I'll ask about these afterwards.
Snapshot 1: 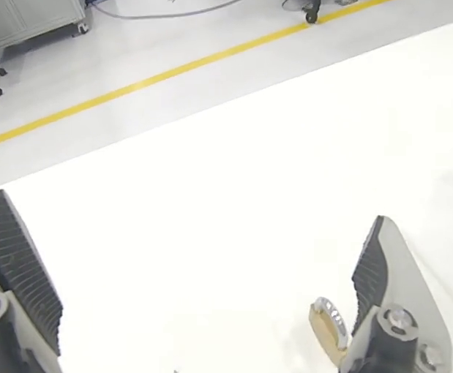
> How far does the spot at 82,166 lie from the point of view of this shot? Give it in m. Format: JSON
{"estimate_m": 0.487}
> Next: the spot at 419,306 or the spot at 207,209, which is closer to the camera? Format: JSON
{"estimate": "spot at 419,306"}
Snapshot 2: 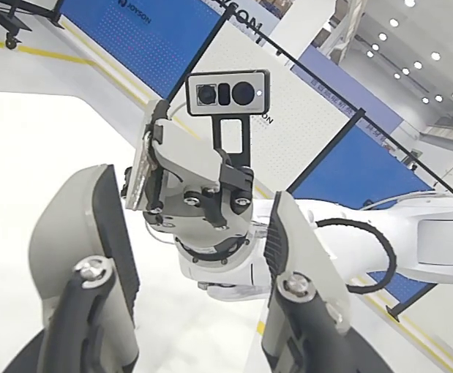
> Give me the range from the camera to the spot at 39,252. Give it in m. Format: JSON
{"estimate_m": 0.096}
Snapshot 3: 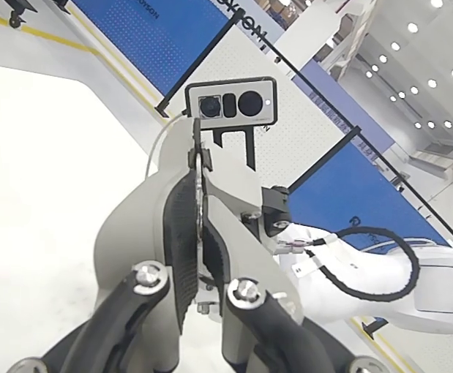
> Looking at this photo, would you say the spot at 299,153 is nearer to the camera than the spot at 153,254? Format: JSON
{"estimate": false}
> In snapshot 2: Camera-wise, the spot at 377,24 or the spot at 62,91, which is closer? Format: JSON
{"estimate": "spot at 62,91"}
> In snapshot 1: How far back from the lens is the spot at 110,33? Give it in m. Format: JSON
{"estimate_m": 2.717}
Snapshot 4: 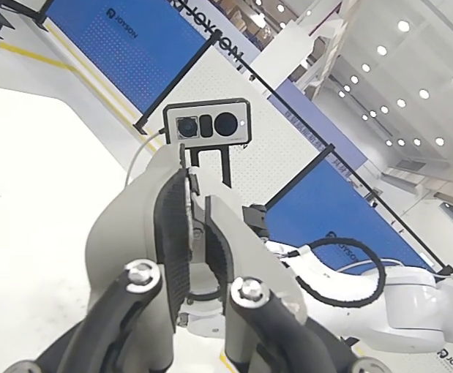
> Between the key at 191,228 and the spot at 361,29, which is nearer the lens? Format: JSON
{"estimate": "key at 191,228"}
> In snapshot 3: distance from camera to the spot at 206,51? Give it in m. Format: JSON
{"estimate_m": 3.166}
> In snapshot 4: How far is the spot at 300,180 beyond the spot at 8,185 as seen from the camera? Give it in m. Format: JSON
{"estimate_m": 2.708}
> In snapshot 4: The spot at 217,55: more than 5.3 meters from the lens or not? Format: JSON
{"estimate": false}
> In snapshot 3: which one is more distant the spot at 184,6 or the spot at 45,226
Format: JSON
{"estimate": "spot at 184,6"}
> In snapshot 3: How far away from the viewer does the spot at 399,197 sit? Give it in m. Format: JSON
{"estimate_m": 2.982}
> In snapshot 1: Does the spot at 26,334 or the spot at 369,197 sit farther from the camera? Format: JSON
{"estimate": "spot at 369,197"}
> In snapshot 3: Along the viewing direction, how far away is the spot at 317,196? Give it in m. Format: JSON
{"estimate_m": 3.160}
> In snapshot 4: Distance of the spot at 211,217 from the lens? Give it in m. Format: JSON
{"estimate_m": 0.119}
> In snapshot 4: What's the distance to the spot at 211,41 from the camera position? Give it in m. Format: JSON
{"estimate_m": 3.178}
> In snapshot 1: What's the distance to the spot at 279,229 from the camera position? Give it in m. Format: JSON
{"estimate_m": 0.369}
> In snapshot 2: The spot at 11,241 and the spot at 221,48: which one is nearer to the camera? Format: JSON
{"estimate": "spot at 11,241"}
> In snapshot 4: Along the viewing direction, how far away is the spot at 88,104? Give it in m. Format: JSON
{"estimate_m": 2.896}
